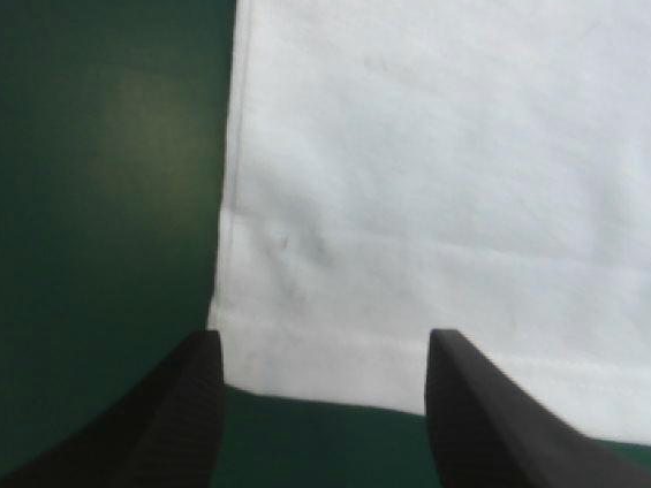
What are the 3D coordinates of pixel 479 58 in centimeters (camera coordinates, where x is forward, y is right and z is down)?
(12.7, 3.5, -4.2)

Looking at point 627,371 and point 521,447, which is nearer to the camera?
point 521,447

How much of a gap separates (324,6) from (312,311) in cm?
7.5

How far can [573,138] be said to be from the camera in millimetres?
130

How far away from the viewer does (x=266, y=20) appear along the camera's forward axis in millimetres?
129

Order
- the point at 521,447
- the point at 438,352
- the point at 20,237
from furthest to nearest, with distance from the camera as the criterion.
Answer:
the point at 20,237 > the point at 438,352 > the point at 521,447

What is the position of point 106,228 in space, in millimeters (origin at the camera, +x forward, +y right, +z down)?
(150, -57, -4)

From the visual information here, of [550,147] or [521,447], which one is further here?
[550,147]

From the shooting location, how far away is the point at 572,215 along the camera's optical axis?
5.35 inches

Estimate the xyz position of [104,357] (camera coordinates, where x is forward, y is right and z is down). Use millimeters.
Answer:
(165, -63, 32)

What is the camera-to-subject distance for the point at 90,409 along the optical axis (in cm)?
17.3

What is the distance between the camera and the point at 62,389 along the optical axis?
0.171 metres

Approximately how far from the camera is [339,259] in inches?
5.68

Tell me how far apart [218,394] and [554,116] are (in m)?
0.095

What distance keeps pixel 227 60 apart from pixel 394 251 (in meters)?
0.061

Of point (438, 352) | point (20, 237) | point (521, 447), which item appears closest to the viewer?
point (521, 447)

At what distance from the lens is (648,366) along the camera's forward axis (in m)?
0.145

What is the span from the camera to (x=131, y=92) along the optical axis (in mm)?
136

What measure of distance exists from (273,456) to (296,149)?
0.090 m

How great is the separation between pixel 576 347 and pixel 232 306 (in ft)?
0.287

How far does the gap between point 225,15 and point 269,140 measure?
0.030 m

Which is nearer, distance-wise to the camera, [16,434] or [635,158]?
[635,158]

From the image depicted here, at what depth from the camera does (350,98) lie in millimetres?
133
